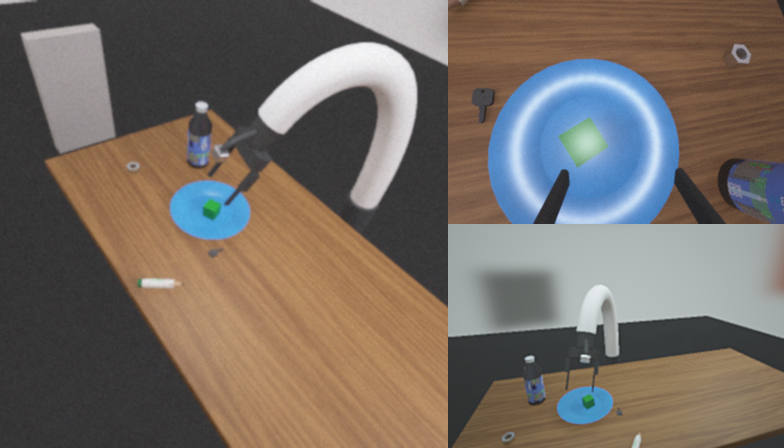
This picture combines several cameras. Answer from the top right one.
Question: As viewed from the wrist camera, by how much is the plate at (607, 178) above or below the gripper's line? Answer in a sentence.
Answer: Moving 3cm down aligns it.

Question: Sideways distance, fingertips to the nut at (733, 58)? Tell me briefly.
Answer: 18cm to the right, more or less.

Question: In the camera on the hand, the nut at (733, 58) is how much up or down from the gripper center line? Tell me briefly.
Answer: 11cm up in the wrist view.

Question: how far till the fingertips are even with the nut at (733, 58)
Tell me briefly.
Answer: 12cm from the fingertips.

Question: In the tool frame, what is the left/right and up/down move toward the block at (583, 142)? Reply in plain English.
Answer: Needs 4cm to the left and 3cm up to point at the block at (583, 142).

